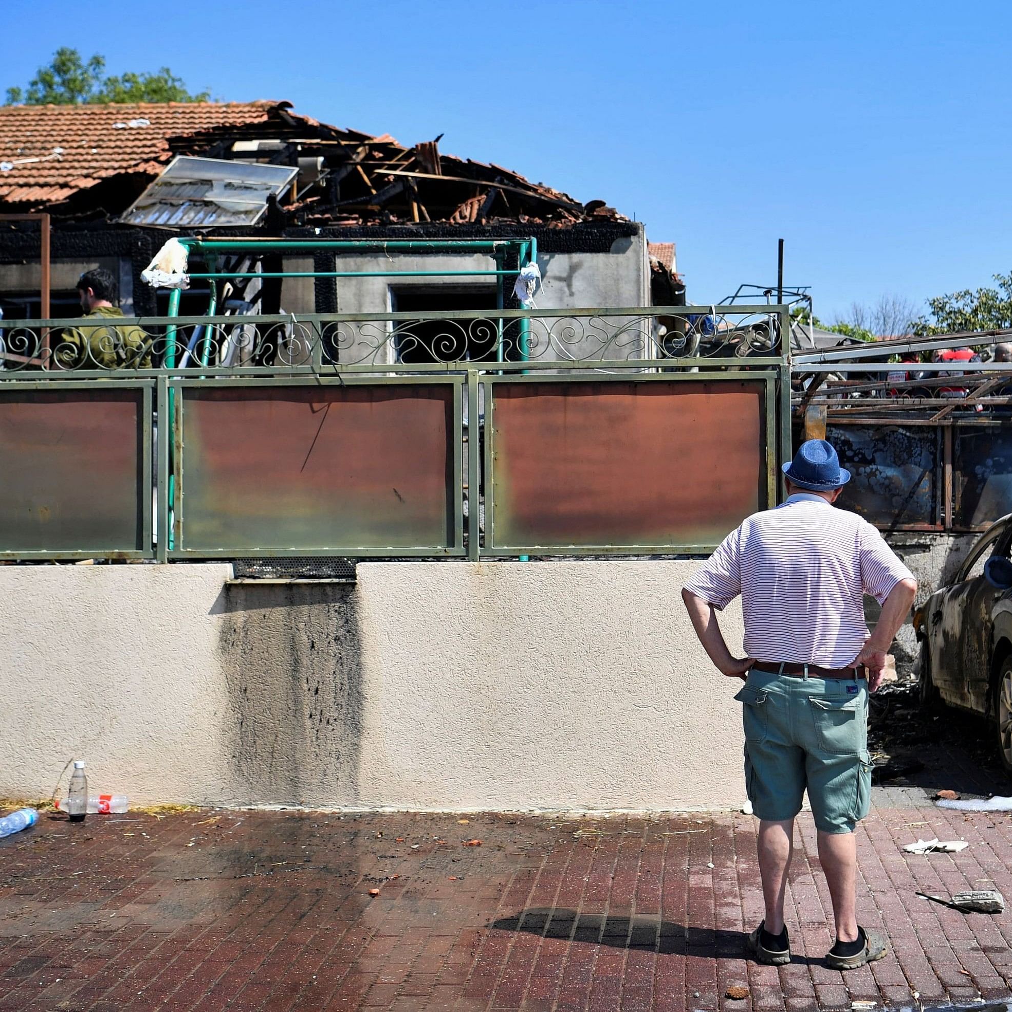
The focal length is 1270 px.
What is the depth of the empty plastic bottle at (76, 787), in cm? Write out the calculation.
Opposite edges: (78, 760), (75, 821)
Real size: about 32.8 cm
Size in pixels = sqrt((78 - 75)^2 + (821 - 760)^2) = 61 px
Depth = focal length * real size / size in pixels = 1270 * 32.8 / 61 = 682.9 cm
